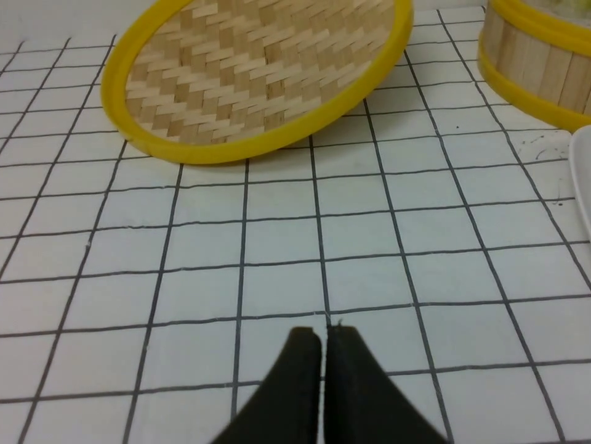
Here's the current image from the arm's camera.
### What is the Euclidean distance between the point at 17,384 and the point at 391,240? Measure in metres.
0.20 metres.

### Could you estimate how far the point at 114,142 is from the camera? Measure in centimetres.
41 centimetres.

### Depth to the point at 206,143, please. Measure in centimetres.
39 centimetres.

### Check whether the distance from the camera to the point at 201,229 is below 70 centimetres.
Yep.

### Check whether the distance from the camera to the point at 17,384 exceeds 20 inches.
Nope.

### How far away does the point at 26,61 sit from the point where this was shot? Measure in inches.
20 inches.

